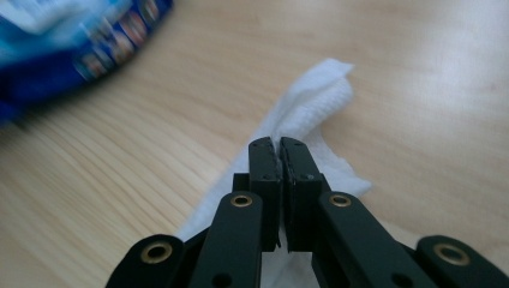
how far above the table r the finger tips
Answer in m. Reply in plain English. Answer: The tips are 0.024 m up.
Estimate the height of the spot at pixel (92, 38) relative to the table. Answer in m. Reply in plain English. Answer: It's 0.030 m up.
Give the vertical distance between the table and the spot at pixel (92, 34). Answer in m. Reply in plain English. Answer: Its height is 0.031 m.
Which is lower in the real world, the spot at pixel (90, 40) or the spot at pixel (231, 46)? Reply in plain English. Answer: The spot at pixel (231, 46) is lower.
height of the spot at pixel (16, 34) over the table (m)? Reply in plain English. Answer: It's 0.032 m up.
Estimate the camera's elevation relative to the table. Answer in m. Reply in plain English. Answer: The camera is at 0.120 m.
